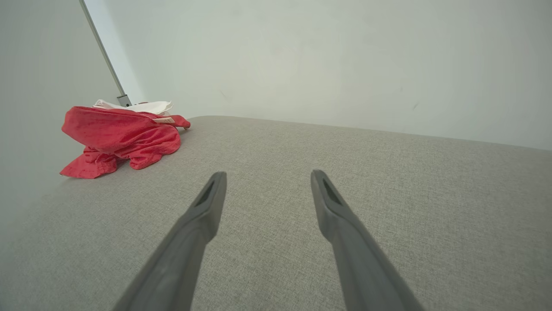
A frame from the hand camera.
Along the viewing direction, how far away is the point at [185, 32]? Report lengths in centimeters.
70.0cm.

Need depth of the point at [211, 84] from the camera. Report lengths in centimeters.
75.5cm.

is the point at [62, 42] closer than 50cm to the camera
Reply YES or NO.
NO.

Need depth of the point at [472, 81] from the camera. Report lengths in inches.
15.7in.

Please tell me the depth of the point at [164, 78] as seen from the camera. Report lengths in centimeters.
87.2cm.

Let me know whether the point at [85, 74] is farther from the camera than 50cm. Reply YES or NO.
YES.

